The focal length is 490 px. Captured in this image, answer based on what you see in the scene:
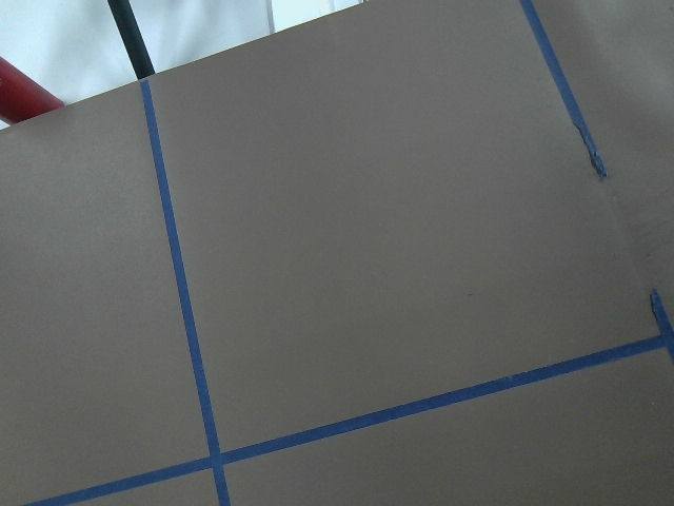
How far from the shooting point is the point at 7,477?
46.9 cm

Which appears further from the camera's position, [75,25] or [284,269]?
[75,25]

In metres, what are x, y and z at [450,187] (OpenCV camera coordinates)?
(0.106, -0.064, 0.459)

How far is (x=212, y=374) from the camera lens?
45.8cm

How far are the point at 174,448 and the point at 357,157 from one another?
32.3cm

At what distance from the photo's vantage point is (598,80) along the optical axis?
1.502ft

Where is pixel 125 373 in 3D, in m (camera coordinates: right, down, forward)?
(-0.204, 0.113, 0.472)

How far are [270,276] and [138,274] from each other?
13.6cm

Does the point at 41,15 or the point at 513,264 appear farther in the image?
the point at 41,15

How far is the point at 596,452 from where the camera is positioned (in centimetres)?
39.7

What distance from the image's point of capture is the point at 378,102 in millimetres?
488

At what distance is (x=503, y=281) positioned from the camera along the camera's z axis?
435 mm

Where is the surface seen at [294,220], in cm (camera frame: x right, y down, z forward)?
(-4.2, -3.4, 47.7)

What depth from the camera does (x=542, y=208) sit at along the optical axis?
442 mm

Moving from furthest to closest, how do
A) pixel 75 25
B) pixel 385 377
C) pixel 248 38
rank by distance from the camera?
pixel 75 25, pixel 248 38, pixel 385 377

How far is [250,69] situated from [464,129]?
0.763 ft

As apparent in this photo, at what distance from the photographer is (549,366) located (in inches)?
16.34

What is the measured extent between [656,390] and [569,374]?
68 millimetres

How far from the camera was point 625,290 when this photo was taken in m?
0.42

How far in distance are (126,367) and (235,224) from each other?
17.3 cm

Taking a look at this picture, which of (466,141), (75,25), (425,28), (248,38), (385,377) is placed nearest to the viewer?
(385,377)

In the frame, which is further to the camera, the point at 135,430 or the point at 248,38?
the point at 248,38

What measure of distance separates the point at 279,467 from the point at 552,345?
0.852 ft
